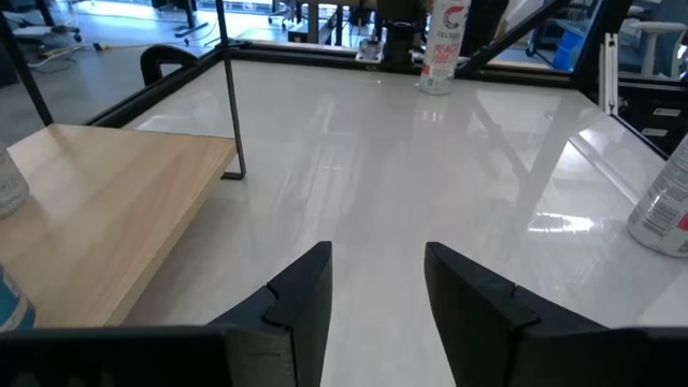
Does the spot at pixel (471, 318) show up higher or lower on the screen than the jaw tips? Lower
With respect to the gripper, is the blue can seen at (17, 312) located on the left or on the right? Left
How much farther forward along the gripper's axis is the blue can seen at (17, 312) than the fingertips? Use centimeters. 2.9 centimetres
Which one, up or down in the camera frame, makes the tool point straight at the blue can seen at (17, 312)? Down
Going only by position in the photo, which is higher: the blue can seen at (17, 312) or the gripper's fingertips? The gripper's fingertips
